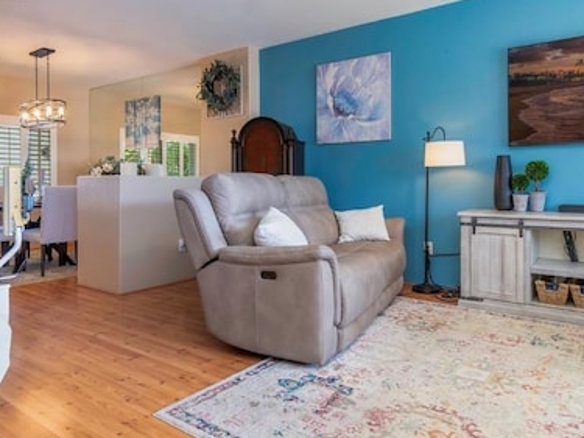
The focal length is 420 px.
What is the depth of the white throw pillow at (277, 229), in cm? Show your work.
Endpoints: (253, 238), (307, 239)
Real size ≈ 34.3 cm
Size in the image = √((307 − 253)² + (239 − 238)²) = 54 px
Distance from the camera = focal length × real size ÷ size in the image = 420 × 34.3 ÷ 54 = 266.8 cm
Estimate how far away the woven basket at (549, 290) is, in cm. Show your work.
Endpoints: (534, 290), (569, 295)
Real size ≈ 25.6 cm
Size in the image = √((569 − 534)² + (295 − 290)²) = 35 px
Distance from the camera = focal length × real size ÷ size in the image = 420 × 25.6 ÷ 35 = 307.2 cm
